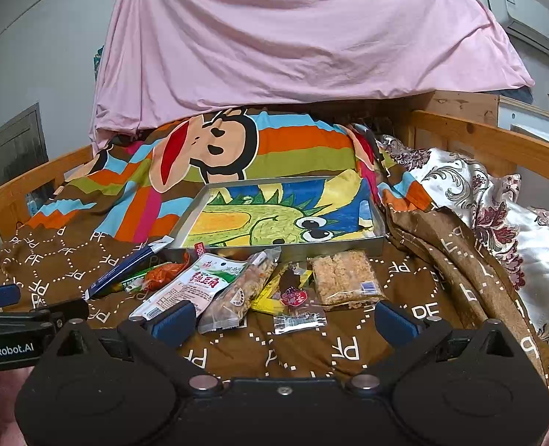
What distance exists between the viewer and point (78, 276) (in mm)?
362

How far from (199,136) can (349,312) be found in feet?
2.067

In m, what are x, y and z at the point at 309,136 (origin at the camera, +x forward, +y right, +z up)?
(0.700, 0.089, 0.227)

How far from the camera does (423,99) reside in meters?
0.671

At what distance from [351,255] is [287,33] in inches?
27.92

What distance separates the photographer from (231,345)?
27.2cm

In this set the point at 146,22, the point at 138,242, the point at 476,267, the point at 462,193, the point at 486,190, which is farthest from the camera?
the point at 146,22

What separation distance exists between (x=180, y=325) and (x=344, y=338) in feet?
0.646

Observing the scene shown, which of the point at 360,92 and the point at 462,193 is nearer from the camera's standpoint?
the point at 462,193

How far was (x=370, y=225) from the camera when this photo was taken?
43.8 centimetres

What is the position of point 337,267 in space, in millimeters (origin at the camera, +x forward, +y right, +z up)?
(342, 79, -57)

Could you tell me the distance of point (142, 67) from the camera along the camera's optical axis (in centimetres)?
86.9

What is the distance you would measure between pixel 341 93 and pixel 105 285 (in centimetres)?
74.1

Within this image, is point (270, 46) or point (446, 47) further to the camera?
point (270, 46)

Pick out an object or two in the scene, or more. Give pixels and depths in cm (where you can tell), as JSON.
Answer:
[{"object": "brown blanket", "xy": [319, 354], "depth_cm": 24.0}, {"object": "clear nut bag", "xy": [241, 293]}, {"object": "crumbly rice cake", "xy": [343, 277], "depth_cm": 32.2}, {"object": "metal tray", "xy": [379, 223], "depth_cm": 41.0}, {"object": "yellow packet", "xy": [267, 299], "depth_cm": 31.8}, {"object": "small red-label sweet", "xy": [295, 299], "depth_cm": 29.8}]

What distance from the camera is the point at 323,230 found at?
0.464 m

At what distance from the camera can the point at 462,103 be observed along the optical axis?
50.2 centimetres

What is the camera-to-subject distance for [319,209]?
531 millimetres
